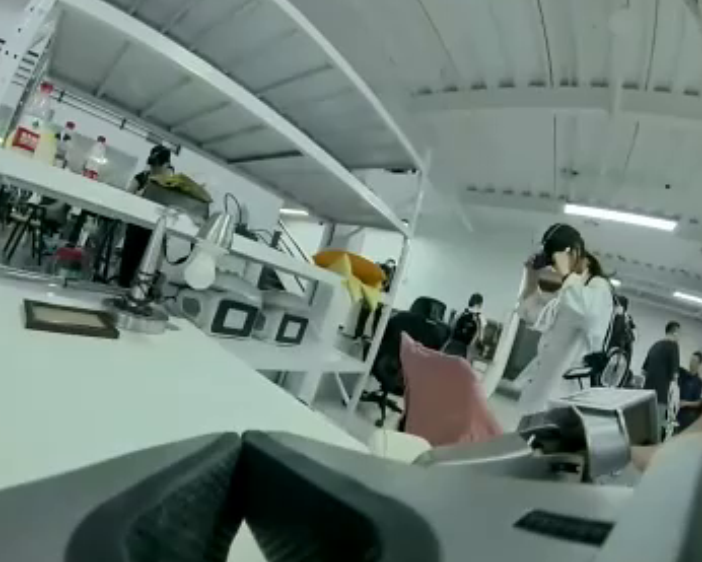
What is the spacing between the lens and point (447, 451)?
7.65 inches

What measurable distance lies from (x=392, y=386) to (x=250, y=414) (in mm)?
2400

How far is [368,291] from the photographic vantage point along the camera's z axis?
5.034 feet

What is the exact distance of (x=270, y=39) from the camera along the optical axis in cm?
98.3

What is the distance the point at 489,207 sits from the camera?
433.0 centimetres

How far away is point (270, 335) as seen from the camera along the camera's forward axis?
1315mm

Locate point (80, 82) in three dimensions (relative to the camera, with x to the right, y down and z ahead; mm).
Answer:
(-889, -739, 672)

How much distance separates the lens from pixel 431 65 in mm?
2242

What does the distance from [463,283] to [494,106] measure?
3372 millimetres

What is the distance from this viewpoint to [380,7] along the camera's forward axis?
1722mm

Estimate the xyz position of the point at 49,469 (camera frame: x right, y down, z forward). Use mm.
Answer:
(-190, 137, 120)

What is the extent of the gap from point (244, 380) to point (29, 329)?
0.34 meters

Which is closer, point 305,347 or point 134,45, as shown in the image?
point 134,45

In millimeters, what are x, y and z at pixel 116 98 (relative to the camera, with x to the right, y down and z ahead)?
(-813, -709, 801)

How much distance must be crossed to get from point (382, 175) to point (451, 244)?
1.66 m

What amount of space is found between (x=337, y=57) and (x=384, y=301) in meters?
1.22

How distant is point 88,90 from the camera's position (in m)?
0.73

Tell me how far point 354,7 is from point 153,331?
2374 mm

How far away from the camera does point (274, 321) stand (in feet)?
4.33

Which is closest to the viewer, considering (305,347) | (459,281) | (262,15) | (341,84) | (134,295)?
(134,295)

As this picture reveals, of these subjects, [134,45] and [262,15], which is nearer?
[134,45]

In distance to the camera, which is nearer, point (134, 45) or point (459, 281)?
point (134, 45)

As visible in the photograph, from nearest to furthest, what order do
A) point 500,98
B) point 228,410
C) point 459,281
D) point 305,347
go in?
point 228,410, point 305,347, point 500,98, point 459,281
